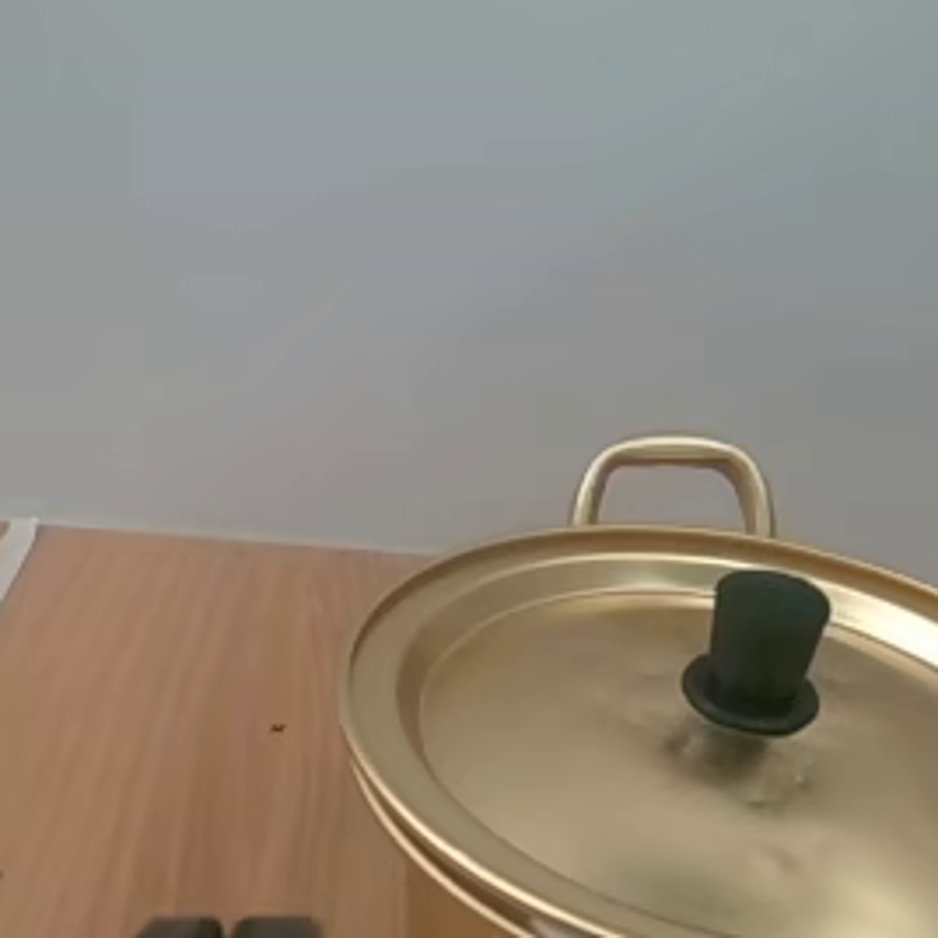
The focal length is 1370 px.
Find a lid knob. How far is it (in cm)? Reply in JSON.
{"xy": [743, 684], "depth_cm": 27.6}
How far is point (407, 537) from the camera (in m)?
0.502
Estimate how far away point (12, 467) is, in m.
0.494
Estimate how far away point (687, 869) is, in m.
0.245
